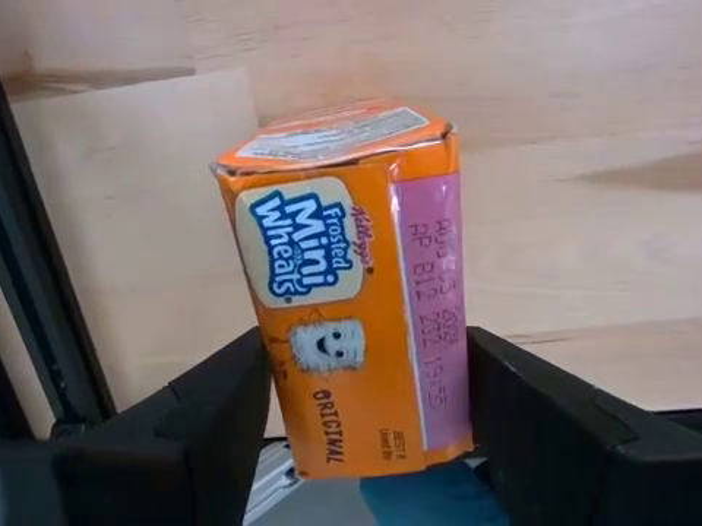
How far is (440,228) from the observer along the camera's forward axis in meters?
0.081

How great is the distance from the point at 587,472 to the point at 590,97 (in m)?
0.174

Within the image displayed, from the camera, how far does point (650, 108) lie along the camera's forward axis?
0.637 feet

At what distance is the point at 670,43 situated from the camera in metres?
0.185

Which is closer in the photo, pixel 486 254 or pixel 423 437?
pixel 423 437

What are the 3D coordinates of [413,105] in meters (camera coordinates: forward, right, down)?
(0.196, 0.025, -0.065)

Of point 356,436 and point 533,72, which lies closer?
point 356,436

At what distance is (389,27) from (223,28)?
0.218 feet

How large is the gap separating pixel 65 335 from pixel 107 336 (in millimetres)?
22

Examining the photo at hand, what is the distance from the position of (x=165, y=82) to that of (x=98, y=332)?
0.135 metres

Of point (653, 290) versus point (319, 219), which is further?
point (653, 290)

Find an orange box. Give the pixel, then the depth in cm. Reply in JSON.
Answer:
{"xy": [348, 285], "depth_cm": 8.3}

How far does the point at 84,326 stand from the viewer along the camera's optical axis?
23.9 centimetres

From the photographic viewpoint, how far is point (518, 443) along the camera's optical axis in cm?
8.0

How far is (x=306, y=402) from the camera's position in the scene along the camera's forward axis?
92 mm

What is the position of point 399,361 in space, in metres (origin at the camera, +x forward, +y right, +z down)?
(0.089, 0.009, 0.018)

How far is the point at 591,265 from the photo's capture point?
0.721ft

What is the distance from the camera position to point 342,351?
0.288 ft
